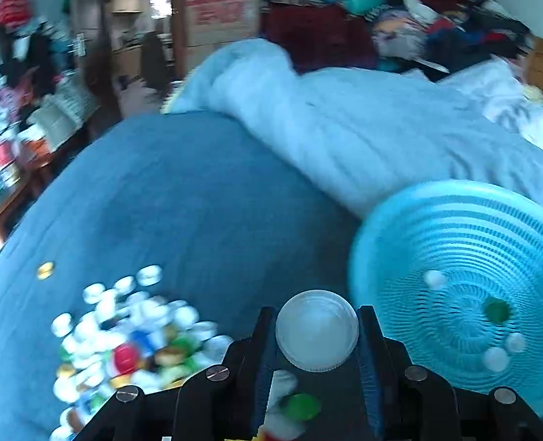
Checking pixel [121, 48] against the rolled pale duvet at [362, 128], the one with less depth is the rolled pale duvet at [362, 128].
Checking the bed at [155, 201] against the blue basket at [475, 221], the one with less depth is the blue basket.
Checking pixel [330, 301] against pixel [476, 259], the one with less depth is pixel [330, 301].
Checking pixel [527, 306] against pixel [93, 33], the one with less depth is pixel [527, 306].
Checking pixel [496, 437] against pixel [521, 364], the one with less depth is pixel [496, 437].
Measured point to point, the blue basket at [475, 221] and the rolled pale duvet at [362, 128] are 39 cm apart.
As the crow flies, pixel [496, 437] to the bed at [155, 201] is 66 cm.
